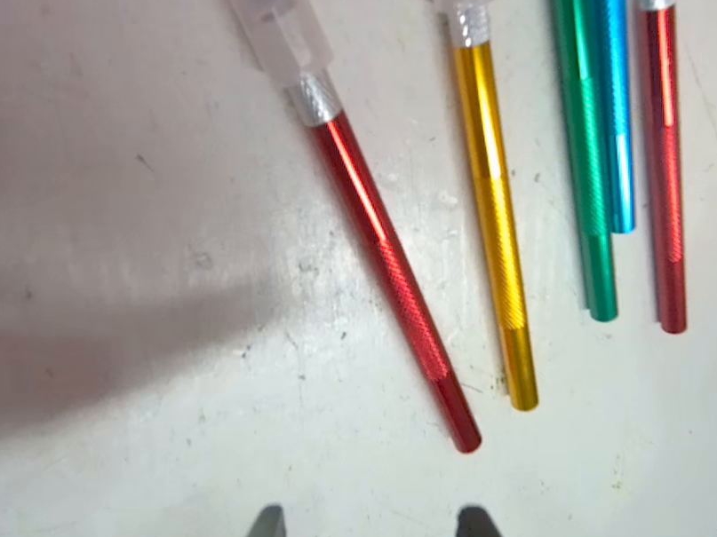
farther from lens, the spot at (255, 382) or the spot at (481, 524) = spot at (255, 382)
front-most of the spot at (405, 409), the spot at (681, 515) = spot at (405, 409)
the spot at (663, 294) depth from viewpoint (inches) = 7
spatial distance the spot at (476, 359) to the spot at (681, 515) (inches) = 5
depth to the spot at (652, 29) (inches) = 5
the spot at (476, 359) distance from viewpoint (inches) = 6
